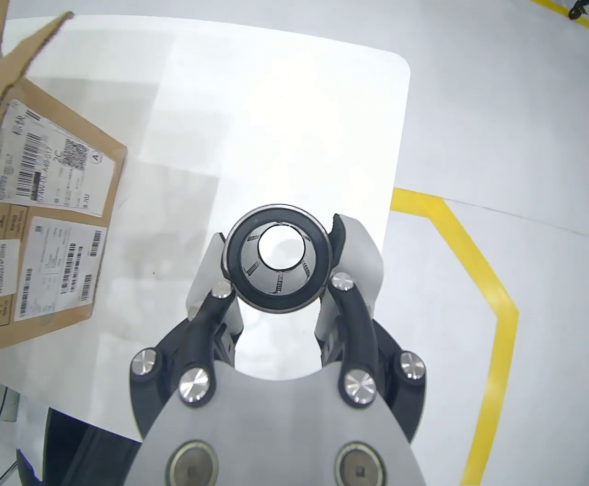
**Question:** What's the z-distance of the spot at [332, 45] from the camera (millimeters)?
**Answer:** 295 millimeters

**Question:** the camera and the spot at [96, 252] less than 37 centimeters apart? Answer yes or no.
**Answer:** yes

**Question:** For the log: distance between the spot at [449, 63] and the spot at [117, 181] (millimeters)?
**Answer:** 1373 millimeters

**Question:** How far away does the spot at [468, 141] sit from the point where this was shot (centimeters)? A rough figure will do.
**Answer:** 88 centimeters

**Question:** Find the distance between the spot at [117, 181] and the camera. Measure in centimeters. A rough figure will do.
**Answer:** 29 centimeters

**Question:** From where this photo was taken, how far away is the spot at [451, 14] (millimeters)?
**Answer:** 958 millimeters

